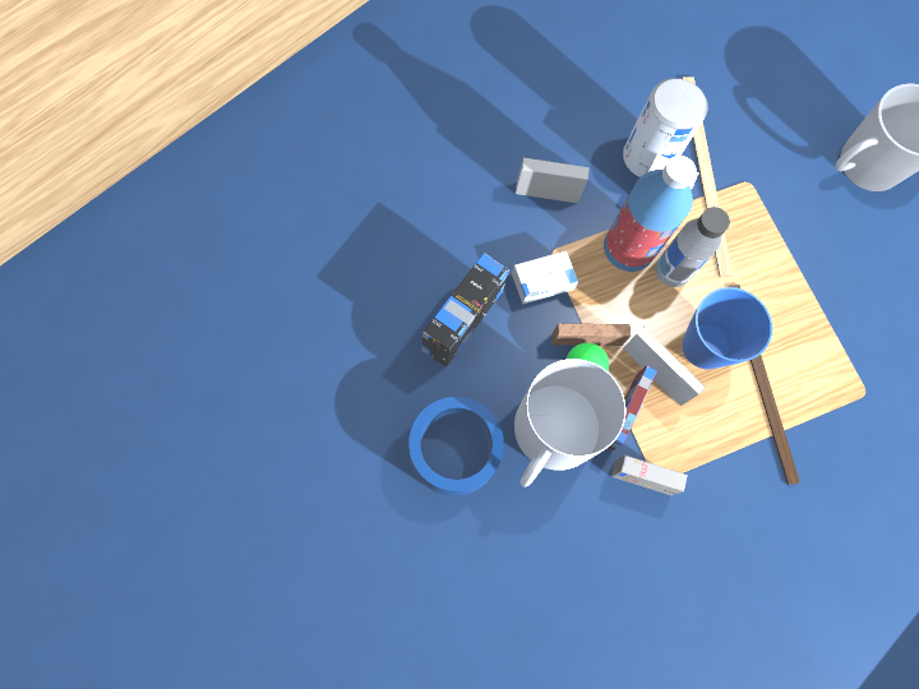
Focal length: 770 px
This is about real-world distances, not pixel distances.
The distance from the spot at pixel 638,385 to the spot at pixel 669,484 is 4 inches.
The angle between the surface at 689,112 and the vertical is 90 degrees.
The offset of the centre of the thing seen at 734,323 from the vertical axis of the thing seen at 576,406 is 8 inches.
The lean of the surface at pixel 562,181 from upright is 2 degrees.
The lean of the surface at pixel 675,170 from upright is 89 degrees.
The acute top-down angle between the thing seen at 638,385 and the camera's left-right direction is 62 degrees.
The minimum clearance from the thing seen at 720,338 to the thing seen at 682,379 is 1 inch.
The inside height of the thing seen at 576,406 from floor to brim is 4 inches.
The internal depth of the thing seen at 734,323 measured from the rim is 3 inches.
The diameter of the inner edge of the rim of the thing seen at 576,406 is 4 inches.
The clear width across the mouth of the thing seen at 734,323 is 3 inches.
